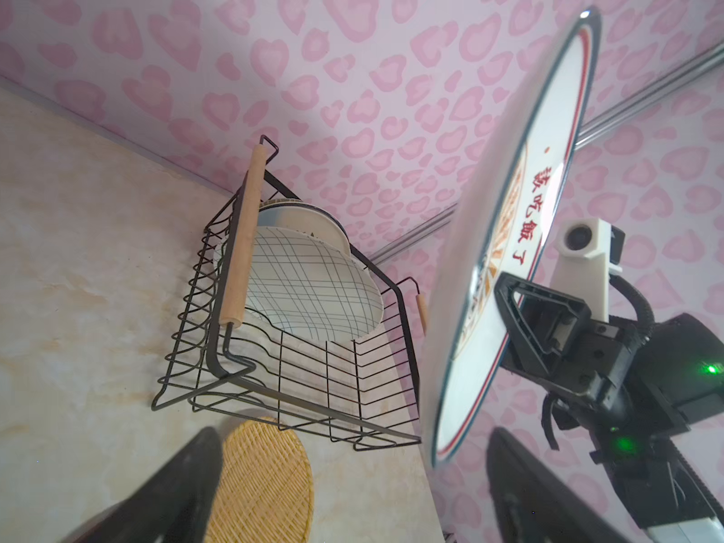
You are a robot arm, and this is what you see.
sideways alignment to the grid-line plate @ x=313, y=282 - 4.7 cm to the left
